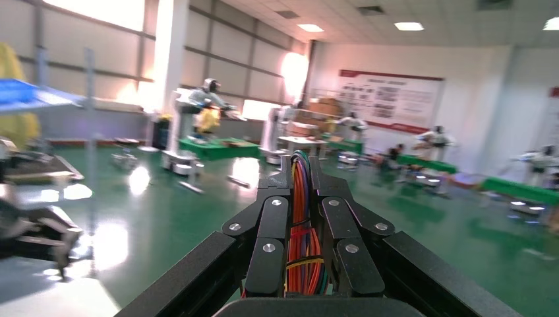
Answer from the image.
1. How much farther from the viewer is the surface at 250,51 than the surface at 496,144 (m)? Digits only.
0.8
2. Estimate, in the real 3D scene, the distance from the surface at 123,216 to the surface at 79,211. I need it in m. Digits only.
0.4
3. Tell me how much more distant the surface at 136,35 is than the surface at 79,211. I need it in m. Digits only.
1.6
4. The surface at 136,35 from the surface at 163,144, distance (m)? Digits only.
1.6
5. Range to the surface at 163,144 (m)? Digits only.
4.3
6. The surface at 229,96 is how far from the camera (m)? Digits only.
5.5
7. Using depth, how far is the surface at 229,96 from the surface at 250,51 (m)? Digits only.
1.0
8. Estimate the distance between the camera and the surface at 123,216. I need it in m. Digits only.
2.6
